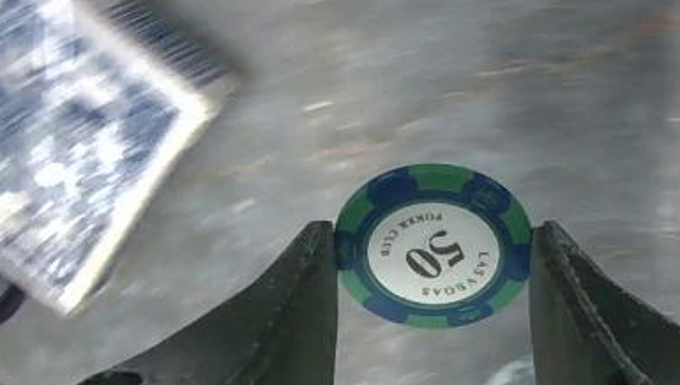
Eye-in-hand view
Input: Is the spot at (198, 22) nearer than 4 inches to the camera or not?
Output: No
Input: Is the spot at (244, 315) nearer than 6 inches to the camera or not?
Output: Yes
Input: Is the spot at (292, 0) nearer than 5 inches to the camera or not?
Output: No
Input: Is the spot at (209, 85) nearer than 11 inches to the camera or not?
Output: Yes
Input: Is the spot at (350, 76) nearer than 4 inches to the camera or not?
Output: No
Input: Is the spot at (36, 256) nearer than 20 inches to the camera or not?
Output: Yes
